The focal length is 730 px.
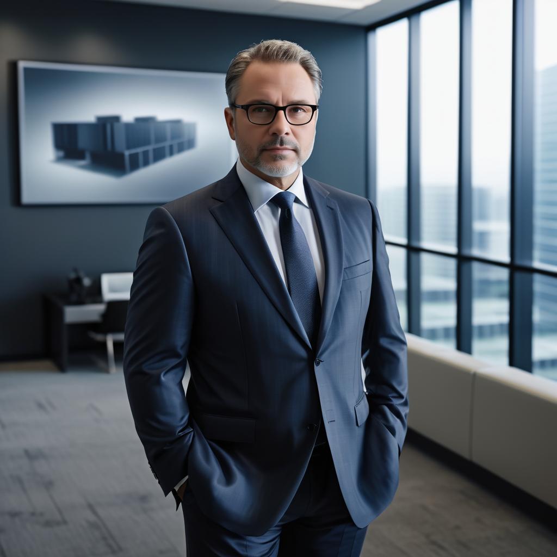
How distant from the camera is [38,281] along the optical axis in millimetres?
6648

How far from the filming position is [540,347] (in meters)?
5.16

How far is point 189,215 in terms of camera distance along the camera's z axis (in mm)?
1566

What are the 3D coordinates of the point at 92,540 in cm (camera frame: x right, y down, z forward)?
(-78, 110, 308)

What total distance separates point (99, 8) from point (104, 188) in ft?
5.29

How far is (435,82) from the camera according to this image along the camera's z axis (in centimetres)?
631

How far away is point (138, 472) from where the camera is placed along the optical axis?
154 inches

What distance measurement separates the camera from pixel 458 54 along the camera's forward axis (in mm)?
5980

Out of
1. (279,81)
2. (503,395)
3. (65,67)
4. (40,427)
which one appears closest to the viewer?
(279,81)

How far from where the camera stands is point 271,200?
5.34ft

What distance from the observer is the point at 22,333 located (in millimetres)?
6652

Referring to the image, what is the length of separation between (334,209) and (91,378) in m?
4.67

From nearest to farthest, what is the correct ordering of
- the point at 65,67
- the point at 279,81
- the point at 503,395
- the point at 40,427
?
the point at 279,81 < the point at 503,395 < the point at 40,427 < the point at 65,67

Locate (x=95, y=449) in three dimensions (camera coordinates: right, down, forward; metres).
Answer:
(-1.07, 1.00, 4.29)

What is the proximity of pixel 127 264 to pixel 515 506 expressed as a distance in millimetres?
4539

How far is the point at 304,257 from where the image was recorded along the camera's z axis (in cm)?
160

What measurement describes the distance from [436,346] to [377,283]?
2.45 meters

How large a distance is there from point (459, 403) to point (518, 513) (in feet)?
1.96

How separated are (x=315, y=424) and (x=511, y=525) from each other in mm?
2026

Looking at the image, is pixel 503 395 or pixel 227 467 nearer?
pixel 227 467

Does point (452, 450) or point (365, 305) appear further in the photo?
point (452, 450)

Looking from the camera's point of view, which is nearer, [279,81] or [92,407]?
[279,81]

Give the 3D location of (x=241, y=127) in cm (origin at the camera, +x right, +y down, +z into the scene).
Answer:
(-8, -31, 152)
